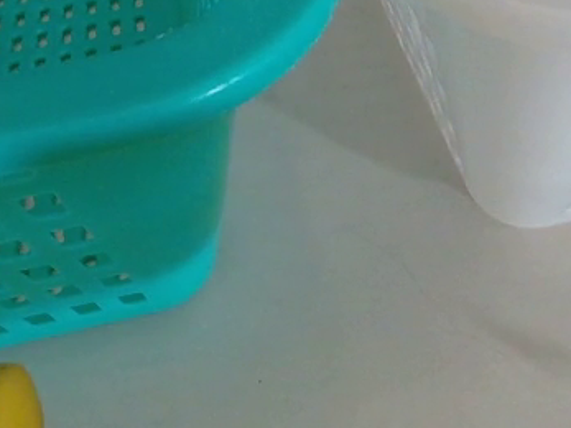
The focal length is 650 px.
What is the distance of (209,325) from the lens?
171mm

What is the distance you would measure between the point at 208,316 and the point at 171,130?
0.340 ft

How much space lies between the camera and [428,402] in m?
0.153

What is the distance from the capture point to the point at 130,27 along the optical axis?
0.243 m

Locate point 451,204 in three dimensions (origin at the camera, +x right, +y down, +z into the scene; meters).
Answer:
(0.048, -0.003, 0.184)

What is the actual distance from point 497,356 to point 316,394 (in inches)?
1.77

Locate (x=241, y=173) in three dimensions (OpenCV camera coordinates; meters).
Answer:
(-0.013, -0.013, 0.200)

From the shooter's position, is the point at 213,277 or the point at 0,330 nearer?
the point at 0,330

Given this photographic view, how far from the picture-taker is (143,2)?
0.824 ft

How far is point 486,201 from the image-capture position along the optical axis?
0.166 metres

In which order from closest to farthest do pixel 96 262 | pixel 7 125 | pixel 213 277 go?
pixel 7 125 → pixel 96 262 → pixel 213 277

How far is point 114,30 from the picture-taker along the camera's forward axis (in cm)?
24.7

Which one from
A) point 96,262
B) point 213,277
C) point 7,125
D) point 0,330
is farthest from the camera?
point 213,277

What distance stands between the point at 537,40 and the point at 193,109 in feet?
0.137

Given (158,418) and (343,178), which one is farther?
(343,178)

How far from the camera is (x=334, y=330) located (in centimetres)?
16.7

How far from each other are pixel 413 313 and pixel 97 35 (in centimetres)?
15.6

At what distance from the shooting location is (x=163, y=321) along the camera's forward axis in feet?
0.569

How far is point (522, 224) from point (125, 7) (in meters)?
0.170

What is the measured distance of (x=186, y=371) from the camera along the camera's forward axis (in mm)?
165

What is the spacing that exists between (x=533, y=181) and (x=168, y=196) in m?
0.081

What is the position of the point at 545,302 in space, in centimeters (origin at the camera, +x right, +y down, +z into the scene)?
(6.7, 2.3, 16.4)
